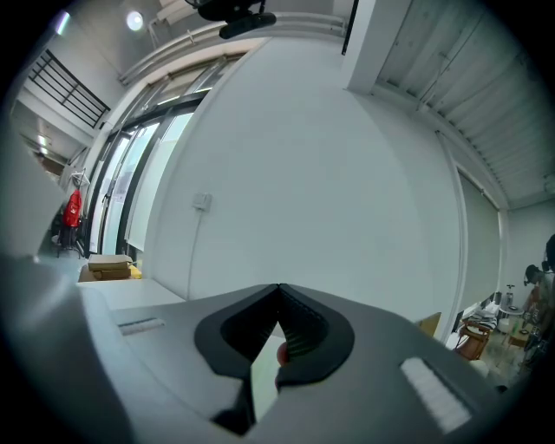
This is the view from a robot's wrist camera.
does the camera sit more than 20 centimetres from pixel <216, 271>
Yes or no?
=> Yes
how far between pixel <381, 145> and pixel <251, 188>
No need to be exact.
=> 84 centimetres
How far apart, point to point, are pixel <395, 191> and pixel <266, 262>? No need to be exact.
=> 79 centimetres
